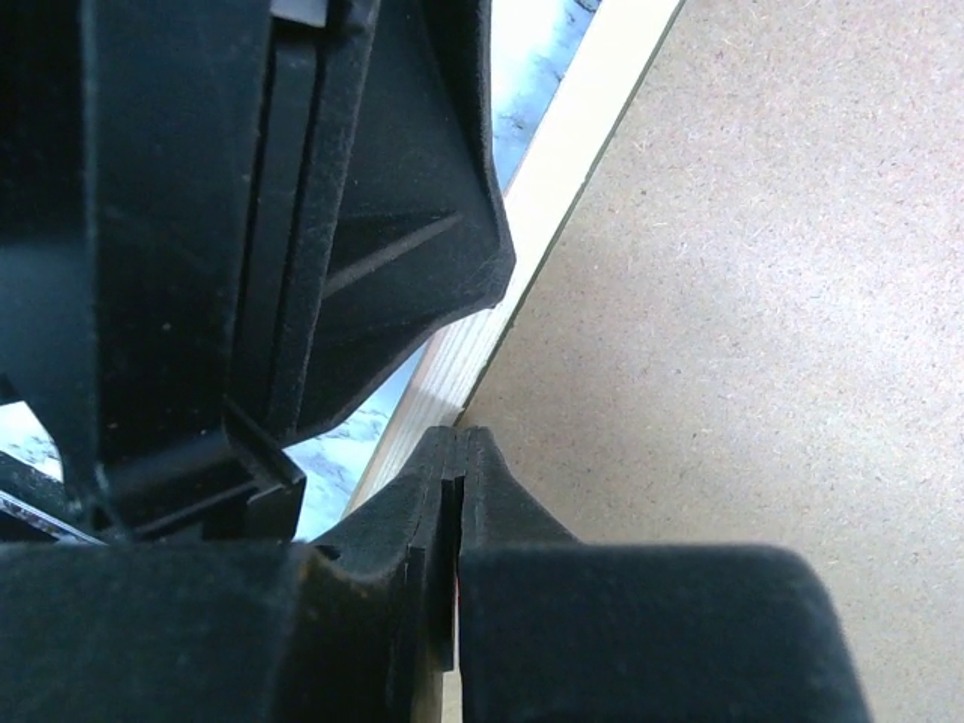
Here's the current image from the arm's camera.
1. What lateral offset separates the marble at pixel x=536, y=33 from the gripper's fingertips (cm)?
right 2.0 centimetres
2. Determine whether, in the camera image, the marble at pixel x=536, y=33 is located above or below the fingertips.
above
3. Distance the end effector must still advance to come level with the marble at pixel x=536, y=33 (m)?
0.079 metres
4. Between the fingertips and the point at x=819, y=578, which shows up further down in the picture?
the point at x=819, y=578
